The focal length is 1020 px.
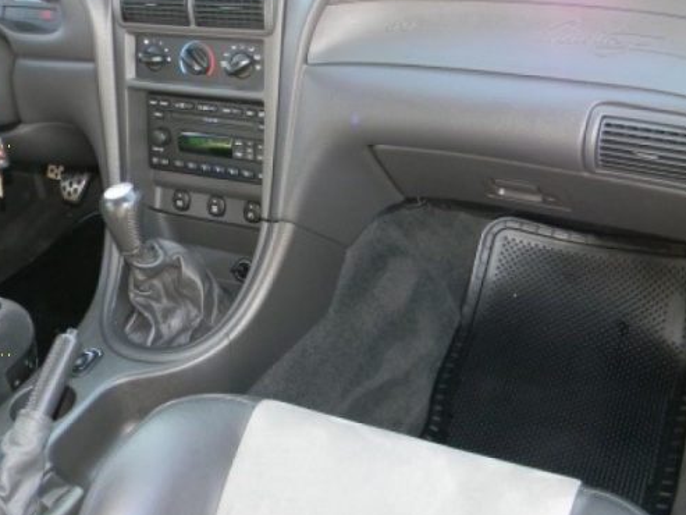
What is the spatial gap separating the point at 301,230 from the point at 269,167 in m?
0.15

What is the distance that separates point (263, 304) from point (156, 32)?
0.60 metres

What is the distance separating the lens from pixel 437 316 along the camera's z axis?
244 centimetres

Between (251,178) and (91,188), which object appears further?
(91,188)

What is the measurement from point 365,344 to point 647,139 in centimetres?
88

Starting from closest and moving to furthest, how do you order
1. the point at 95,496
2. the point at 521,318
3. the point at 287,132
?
the point at 95,496 < the point at 287,132 < the point at 521,318

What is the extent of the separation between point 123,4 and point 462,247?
99 centimetres

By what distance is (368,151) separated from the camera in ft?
6.76

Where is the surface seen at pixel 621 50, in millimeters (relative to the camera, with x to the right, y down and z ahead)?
(446, -332, 1691)

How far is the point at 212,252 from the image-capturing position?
2318 mm

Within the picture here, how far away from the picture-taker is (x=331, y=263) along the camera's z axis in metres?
2.26

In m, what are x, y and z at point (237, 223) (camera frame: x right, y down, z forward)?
(-0.23, -0.07, 2.21)

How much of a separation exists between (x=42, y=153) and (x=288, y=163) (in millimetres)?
811

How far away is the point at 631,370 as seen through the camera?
228cm

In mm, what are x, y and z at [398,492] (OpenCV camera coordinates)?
(70, 296, 1293)

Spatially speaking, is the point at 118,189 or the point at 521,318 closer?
the point at 118,189

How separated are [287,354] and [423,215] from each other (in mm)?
529

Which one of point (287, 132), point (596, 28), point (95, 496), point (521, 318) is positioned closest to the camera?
point (95, 496)

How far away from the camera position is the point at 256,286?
2.09 meters

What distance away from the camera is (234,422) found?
139 centimetres

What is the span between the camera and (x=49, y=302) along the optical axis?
2623mm

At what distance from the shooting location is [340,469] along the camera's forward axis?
132 centimetres

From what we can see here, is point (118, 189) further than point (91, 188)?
No
